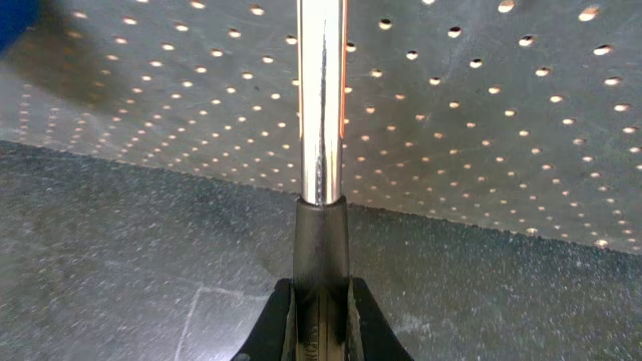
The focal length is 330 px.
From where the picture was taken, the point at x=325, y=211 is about 80 millimeters away.
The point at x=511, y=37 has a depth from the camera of 132 millimeters.
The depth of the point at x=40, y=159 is 337 millimeters.
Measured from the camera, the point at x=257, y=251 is 297 millimeters away.
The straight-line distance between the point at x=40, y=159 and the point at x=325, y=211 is 391 millimeters.
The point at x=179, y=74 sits 207 millimeters from the camera.
